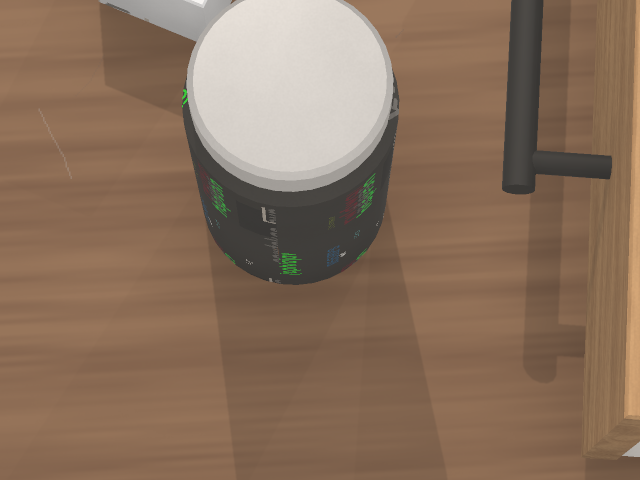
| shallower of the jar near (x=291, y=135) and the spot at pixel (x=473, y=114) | jar near (x=291, y=135) |
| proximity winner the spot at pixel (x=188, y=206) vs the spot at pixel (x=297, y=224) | spot at pixel (x=297, y=224) |
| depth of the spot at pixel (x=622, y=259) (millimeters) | 519 |
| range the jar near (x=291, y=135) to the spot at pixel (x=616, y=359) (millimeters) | 124 |
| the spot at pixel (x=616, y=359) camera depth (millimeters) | 516 |
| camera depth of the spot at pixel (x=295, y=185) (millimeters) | 487 |
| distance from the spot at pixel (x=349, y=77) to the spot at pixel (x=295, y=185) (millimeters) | 35 |
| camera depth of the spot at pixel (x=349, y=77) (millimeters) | 489 |
